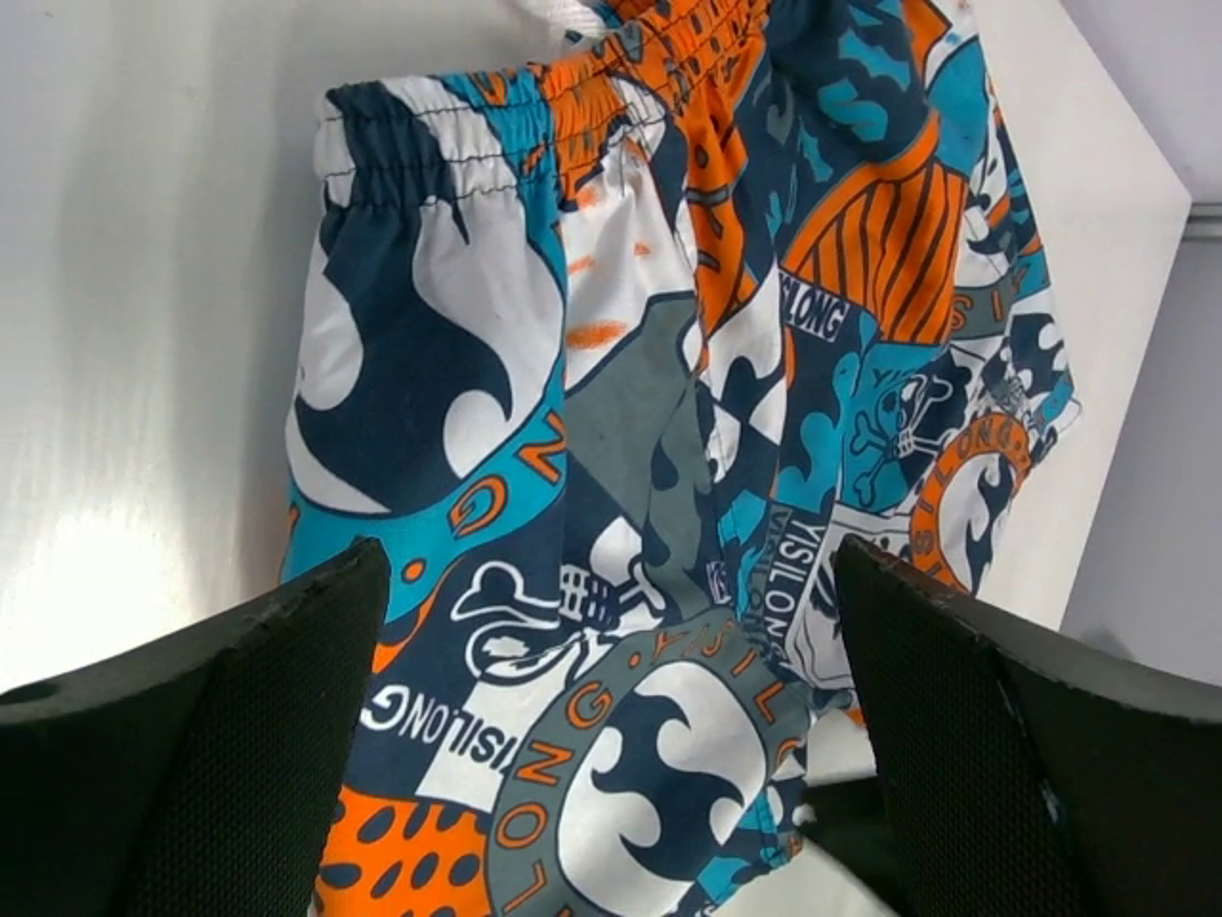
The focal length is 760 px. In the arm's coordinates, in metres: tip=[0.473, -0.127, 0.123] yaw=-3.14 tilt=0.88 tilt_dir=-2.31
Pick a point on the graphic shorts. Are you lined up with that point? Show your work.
Graphic shorts: pixel (676, 304)
Spot straight below the gripper: (496, 511)
Gap right in the picture ≈ 0.072 m
Gap up in the picture ≈ 0.045 m
Picture right, in the arm's axes = (cos(yaw), sin(yaw)) = (cos(-3.14), sin(-3.14)) = (-1.000, -0.002)
Picture up, in the arm's axes = (-sin(yaw), cos(yaw)) = (0.002, -1.000)
Move = gap right * picture right + gap up * picture up = 0.072 * (-1.000, -0.002) + 0.045 * (0.002, -1.000) = (-0.072, -0.045) m
Target = tip + move = (0.473, -0.127) + (-0.072, -0.045) = (0.401, -0.172) m
Distance to move = sqrt((-0.072)^2 + (-0.045)^2) = 0.085 m
Lined up (within 0.02 m)? 0.085 >= 0.02, so no
